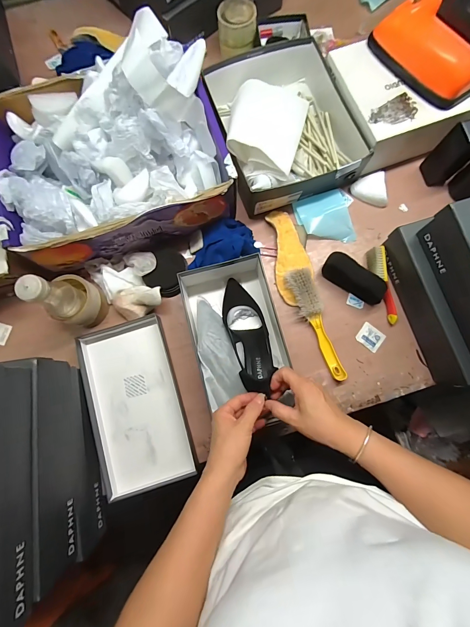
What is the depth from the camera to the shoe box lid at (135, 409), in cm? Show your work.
Edge pixels: (113, 327), (154, 489)
True size parallel to the image plane ≈ 31.6 cm
Size in the image = √((154 - 113)² + (489 - 327)²) = 167 px
Focal length ≈ 300 px
Depth = focal length · true size / size in the image = 300 · 31.6 / 167 = 56.8 cm
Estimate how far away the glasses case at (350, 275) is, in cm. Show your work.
Edge pixels: (326, 260), (384, 297)
True size parallel to the image plane ≈ 13.8 cm
Size in the image = √((384 - 326)² + (297 - 260)²) = 69 px
Depth = focal length · true size / size in the image = 300 · 13.8 / 69 = 60.0 cm
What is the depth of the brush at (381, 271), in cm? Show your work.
Edge pixels: (375, 246), (390, 325)
True size parallel to the image plane ≈ 16.2 cm
Size in the image = √((390 - 375)² + (325 - 246)²) = 80 px
Depth = focal length · true size / size in the image = 300 · 16.2 / 80 = 60.8 cm
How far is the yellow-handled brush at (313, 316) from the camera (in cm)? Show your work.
Edge pixels: (297, 269), (337, 382)
True size parallel to the image plane ≈ 23.7 cm
Size in the image = √((337 - 297)² + (382 - 269)²) = 120 px
Depth = focal length · true size / size in the image = 300 · 23.7 / 120 = 59.2 cm
